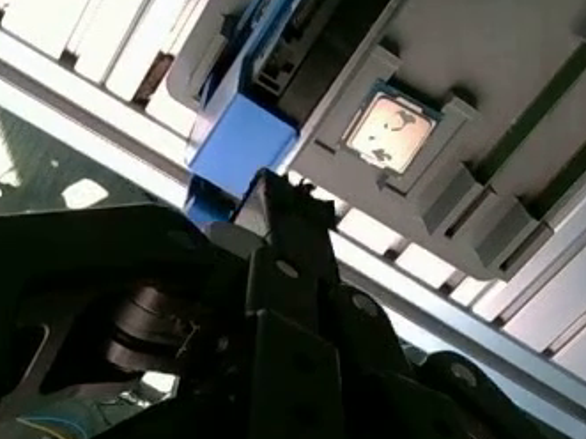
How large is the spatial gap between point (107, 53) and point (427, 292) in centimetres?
21.6

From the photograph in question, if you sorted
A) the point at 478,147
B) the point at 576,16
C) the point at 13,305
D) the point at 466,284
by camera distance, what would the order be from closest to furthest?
the point at 13,305 < the point at 576,16 < the point at 478,147 < the point at 466,284

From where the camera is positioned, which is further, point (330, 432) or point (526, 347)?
point (526, 347)

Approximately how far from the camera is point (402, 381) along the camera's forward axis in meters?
0.102

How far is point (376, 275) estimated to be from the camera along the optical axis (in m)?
0.400

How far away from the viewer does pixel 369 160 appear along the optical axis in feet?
1.144

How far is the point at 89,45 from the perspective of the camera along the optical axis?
337mm

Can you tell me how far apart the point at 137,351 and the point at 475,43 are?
10.71 inches

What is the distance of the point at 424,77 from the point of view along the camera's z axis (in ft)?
1.123

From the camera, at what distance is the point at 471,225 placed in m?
0.357

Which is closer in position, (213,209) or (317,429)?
(317,429)

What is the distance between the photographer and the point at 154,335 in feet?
0.358

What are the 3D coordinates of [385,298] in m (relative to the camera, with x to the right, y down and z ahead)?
(0.052, 0.046, 0.408)

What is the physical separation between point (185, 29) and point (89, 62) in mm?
50

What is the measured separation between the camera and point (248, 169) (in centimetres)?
19.8

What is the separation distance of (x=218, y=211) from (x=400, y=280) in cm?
21.9

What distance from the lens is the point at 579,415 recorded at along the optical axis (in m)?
0.455

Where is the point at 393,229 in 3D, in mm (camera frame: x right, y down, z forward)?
(53, 6, 378)

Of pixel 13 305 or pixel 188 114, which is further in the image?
pixel 188 114

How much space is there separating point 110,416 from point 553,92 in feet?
4.223

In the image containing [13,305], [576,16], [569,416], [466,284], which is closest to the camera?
[13,305]

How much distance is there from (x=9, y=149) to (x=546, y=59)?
106.8cm

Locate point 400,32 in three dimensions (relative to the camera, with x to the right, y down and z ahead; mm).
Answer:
(48, -85, 333)
